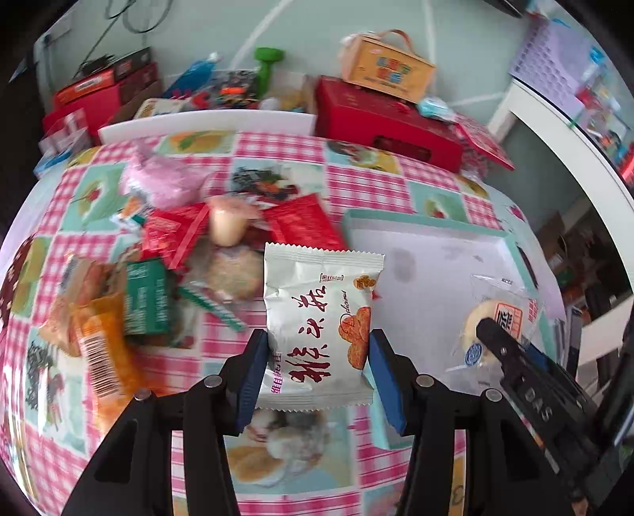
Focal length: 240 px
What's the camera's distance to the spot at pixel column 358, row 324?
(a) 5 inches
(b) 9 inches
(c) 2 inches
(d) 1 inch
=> (a)
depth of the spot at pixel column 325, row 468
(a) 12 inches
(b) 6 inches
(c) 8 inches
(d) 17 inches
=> (b)
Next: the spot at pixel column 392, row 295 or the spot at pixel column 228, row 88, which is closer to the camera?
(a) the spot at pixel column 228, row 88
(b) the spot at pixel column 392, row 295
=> (b)
